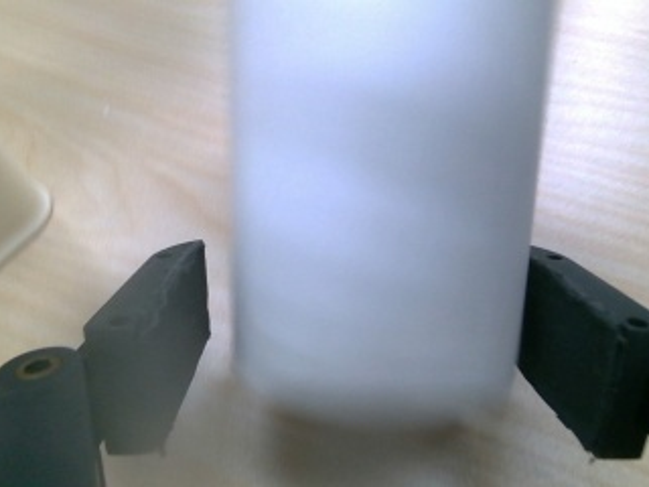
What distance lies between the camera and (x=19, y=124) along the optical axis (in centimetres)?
19.0

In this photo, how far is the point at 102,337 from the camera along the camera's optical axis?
0.064m

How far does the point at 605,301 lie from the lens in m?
0.075

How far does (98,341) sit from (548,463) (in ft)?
0.415

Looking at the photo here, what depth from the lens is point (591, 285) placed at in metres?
0.079

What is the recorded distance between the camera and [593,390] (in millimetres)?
73

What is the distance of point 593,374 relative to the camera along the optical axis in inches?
2.89

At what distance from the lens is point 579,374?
76mm

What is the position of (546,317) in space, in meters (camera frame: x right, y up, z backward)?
(0.042, -0.014, -0.084)

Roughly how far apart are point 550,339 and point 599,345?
0.012m

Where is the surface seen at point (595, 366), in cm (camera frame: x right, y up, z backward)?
(4.4, -2.0, -7.3)

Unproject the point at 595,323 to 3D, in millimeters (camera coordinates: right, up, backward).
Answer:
(44, -13, -73)

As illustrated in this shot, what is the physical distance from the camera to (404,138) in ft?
0.247

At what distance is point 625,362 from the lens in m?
0.069
